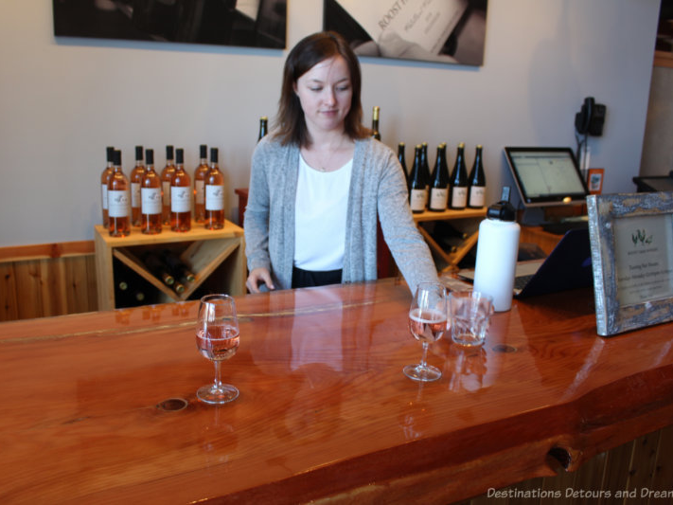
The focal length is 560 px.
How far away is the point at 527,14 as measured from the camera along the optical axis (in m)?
3.48

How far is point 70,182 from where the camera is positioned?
2.46 m

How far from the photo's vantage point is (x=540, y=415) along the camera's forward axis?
0.93 metres

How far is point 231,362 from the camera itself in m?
1.04

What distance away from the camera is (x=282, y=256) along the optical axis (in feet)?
6.05

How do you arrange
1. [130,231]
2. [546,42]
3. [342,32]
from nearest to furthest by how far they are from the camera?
[130,231] < [342,32] < [546,42]

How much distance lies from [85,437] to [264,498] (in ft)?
0.90

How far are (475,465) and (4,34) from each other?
2.37 meters

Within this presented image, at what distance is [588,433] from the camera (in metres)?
1.00

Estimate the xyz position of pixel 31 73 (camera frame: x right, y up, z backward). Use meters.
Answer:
(-1.26, 0.74, -2.30)

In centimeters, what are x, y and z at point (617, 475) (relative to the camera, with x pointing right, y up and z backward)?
(62, -49, -127)

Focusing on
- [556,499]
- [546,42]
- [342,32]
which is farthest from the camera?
[546,42]

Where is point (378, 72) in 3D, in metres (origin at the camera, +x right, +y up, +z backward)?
(0.22, 0.97, -3.05)

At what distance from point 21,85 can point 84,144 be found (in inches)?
12.9

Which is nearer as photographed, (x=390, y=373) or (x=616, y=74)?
(x=390, y=373)

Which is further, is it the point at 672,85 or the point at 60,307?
the point at 672,85

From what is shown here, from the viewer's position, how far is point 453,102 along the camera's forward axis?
3.33 meters

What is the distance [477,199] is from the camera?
3200mm

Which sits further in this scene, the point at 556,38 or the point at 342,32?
the point at 556,38

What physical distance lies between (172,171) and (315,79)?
1091 mm

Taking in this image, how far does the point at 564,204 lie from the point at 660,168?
1742 millimetres

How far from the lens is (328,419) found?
0.86m

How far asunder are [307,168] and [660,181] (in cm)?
306
